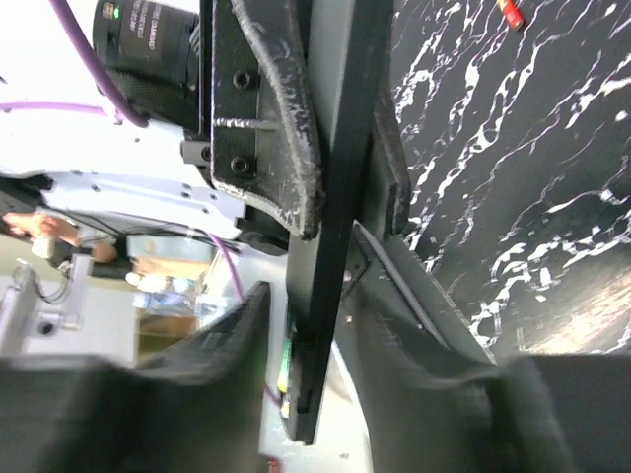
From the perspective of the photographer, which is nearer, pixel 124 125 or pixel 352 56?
pixel 352 56

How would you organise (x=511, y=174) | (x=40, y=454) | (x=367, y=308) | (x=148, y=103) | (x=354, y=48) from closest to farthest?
(x=40, y=454) → (x=354, y=48) → (x=367, y=308) → (x=148, y=103) → (x=511, y=174)

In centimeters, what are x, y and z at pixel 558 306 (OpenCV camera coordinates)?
(17.6, 4.9, 28.2)

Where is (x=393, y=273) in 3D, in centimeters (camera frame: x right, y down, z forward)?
(8.5, 3.7, 44.2)

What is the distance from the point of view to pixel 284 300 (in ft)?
2.073

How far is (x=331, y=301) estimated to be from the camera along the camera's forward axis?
4.22 inches

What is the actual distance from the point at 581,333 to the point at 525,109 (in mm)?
192

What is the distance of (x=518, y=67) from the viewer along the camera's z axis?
34.9 cm

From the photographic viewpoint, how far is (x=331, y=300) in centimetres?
10.7

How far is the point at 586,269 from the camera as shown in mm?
271

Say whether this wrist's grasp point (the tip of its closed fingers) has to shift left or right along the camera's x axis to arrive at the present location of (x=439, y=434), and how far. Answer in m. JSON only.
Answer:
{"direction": "right", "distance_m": 0.020}

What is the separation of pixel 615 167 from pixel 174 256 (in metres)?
0.907

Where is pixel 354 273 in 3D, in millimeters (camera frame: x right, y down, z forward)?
(44, 41, 483)

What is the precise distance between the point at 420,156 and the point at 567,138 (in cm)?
15.9

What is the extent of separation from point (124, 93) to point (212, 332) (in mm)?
170

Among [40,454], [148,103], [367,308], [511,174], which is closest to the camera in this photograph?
[40,454]

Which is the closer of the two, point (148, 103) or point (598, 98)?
point (148, 103)

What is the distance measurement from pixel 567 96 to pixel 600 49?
0.121 ft

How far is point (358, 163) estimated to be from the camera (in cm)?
8.9

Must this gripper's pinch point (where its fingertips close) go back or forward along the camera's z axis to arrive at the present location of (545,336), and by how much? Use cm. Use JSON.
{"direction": "forward", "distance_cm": 13.6}

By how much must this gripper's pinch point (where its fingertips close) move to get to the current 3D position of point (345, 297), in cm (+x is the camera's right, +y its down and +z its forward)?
(3.5, 5.2, 34.2)

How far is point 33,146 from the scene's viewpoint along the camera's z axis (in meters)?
0.287

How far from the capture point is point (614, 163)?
0.881 feet

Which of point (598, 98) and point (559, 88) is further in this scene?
point (559, 88)

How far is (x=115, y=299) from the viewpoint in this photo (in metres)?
2.773

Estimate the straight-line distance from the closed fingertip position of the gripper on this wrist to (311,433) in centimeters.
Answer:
5.0

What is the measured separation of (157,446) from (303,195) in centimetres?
5.1
